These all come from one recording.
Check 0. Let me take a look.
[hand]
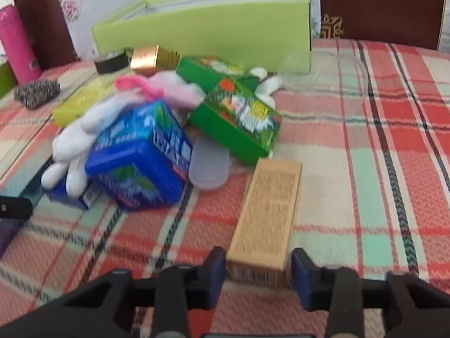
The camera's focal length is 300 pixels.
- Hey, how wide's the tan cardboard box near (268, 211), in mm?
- 31 millimetres or so.
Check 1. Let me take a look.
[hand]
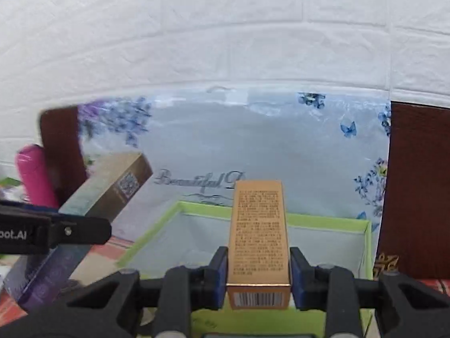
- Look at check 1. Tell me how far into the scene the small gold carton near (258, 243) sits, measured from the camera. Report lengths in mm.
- It's about 137 millimetres away.
